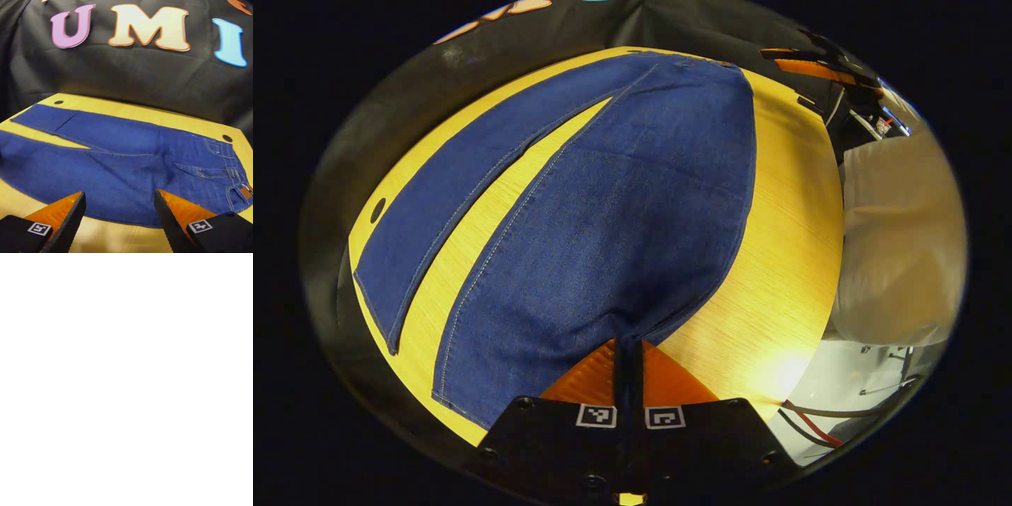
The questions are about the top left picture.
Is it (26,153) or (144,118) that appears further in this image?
(144,118)

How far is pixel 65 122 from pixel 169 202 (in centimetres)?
47.4

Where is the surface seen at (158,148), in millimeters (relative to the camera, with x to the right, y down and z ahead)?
(99, 72, 427)

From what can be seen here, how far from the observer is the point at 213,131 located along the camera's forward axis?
58.1 centimetres

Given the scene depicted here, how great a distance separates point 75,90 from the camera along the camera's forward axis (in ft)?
2.410

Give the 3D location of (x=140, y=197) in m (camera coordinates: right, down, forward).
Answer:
(0.033, 0.167, 0.266)

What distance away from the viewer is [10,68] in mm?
658

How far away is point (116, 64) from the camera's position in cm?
61.4

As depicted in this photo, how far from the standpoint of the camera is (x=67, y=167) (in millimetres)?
312

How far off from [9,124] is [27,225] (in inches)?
22.92

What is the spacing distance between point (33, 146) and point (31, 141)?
3.1cm

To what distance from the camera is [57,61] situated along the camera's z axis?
640mm

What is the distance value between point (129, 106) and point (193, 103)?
0.320 meters

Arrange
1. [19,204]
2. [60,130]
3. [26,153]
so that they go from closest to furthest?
[19,204]
[26,153]
[60,130]

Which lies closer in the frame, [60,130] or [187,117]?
[60,130]

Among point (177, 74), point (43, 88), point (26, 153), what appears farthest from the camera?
point (43, 88)

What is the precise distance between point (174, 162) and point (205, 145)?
0.181 metres

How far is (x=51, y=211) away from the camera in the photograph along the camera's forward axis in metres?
0.084

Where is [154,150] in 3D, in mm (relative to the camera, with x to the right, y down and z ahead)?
(83, 78, 416)

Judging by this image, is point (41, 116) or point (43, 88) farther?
point (43, 88)

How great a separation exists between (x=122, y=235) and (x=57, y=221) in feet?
0.616

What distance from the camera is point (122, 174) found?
0.320 meters

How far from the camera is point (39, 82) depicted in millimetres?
724
